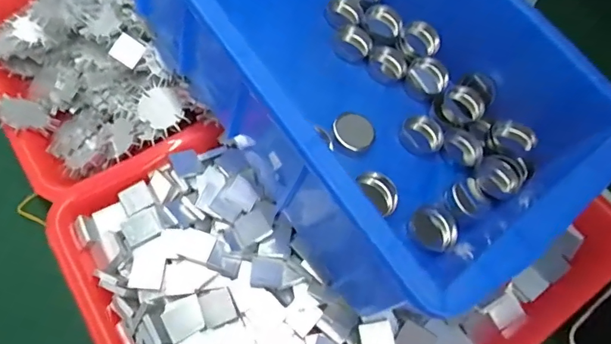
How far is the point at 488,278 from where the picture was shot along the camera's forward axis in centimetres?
18.6

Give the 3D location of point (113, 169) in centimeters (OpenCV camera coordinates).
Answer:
(-13.7, -0.2, 31.1)

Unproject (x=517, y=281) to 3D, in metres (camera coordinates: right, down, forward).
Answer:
(0.148, 0.076, 0.303)

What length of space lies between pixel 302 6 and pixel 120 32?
0.144 m

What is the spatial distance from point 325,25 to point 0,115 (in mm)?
250

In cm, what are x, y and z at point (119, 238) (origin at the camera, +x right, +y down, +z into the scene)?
(-12.4, 4.5, 29.2)

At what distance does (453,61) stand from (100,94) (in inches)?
11.32

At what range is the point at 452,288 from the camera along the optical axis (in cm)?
17.7

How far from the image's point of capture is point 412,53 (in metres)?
0.336

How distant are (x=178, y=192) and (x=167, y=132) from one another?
2.13 inches

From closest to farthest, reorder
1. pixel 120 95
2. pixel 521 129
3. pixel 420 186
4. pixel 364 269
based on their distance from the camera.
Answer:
pixel 364 269, pixel 420 186, pixel 521 129, pixel 120 95

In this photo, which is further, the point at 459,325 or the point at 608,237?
the point at 608,237

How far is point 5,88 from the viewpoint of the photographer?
0.359m

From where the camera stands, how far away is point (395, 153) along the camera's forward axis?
0.978 feet

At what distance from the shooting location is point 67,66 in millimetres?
357

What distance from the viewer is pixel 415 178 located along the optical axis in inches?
11.53

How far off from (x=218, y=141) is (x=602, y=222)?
28.2cm

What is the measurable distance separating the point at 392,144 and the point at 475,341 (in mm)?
136

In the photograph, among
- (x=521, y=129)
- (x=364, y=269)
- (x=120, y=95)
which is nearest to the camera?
(x=364, y=269)

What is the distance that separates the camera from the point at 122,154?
32.4 centimetres

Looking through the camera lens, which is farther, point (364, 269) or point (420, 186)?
point (420, 186)

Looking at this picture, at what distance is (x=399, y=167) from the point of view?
29.4 centimetres
